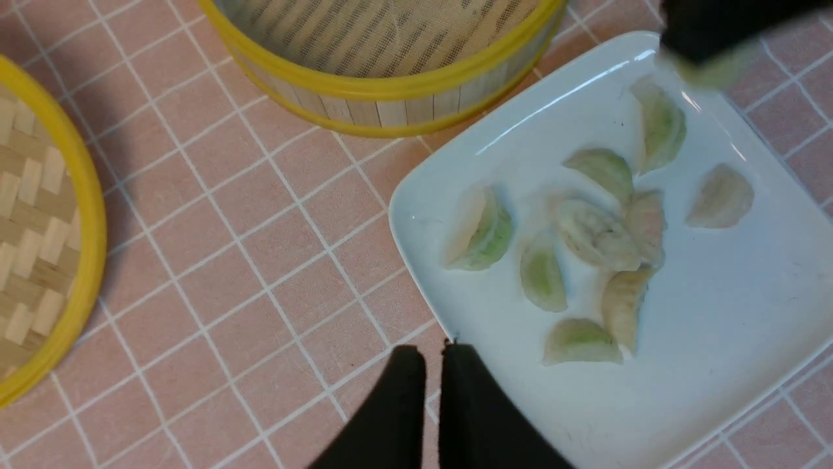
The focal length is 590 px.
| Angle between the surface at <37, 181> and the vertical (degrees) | 69° |
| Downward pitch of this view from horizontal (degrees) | 77° |
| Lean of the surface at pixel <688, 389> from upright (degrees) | 88° |
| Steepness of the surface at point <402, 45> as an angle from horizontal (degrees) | 2° |
